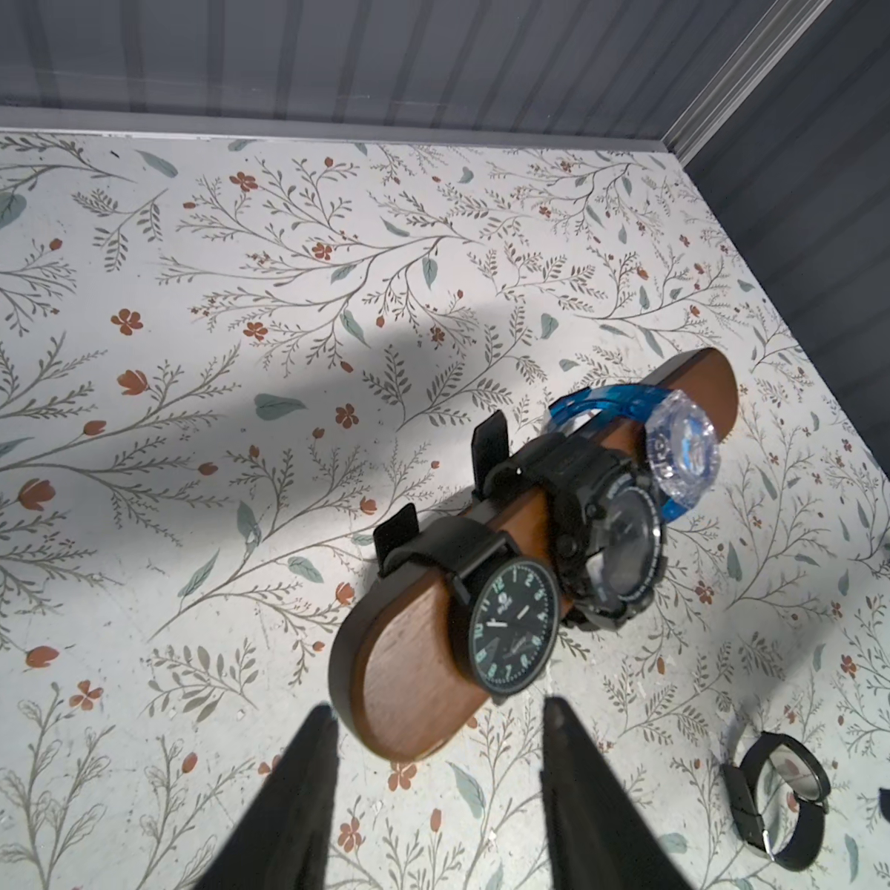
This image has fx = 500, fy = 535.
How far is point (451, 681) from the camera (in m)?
0.147
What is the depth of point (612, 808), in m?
0.067
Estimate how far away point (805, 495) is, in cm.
50.7
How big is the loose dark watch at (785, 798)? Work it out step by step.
Physical size ≈ 6.9 cm
Edge pixels: (742, 838), (822, 766)
Apparent size = √((822 - 742)² + (838 - 766)²) = 108 px
